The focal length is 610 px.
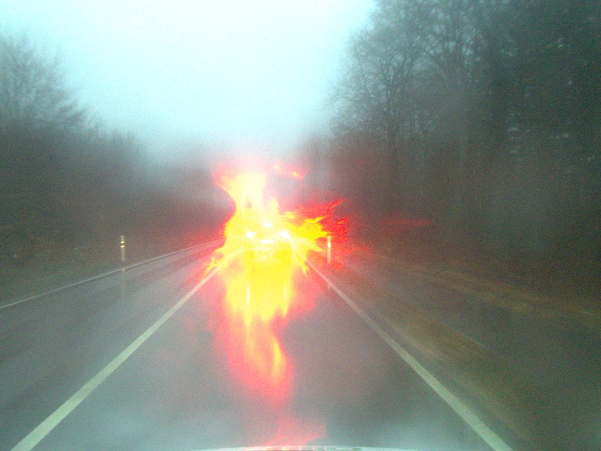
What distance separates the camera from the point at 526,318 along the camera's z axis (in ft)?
39.5

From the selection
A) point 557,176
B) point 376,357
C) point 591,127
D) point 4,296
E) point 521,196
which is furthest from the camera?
point 521,196

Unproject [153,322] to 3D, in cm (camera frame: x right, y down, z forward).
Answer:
(-211, 133, 868)

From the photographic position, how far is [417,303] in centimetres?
1207

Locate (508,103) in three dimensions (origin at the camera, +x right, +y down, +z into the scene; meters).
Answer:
(8.58, -4.79, 25.30)

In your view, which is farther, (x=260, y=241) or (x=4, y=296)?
(x=260, y=241)

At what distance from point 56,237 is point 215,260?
49.9 ft

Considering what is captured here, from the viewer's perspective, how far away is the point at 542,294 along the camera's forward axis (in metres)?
14.9

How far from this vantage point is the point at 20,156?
31.5m

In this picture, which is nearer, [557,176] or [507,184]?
[557,176]

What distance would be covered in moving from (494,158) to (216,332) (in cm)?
1967

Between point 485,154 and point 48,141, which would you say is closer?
point 485,154

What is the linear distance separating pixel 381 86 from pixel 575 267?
10.6 m

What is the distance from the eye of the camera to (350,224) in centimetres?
2426

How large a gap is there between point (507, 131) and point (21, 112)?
78.5ft

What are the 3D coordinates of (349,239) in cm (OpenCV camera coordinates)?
(195, 53, 2416)

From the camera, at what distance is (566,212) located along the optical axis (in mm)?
22248

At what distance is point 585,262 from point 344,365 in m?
18.8

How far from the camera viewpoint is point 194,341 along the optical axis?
7.86 meters

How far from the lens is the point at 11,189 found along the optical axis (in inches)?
1237

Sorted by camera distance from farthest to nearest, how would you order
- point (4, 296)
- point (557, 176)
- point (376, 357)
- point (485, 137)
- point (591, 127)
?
point (485, 137) > point (557, 176) > point (591, 127) > point (4, 296) > point (376, 357)

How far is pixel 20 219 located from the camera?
32294 millimetres

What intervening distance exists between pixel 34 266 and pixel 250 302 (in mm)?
12665
